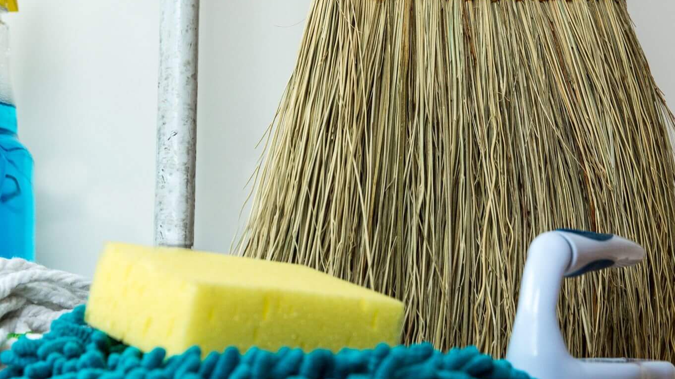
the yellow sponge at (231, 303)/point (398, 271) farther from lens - point (398, 271)
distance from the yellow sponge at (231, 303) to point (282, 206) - 9.3 inches
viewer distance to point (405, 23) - 36.6 inches
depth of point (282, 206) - 35.6 inches
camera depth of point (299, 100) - 36.0 inches
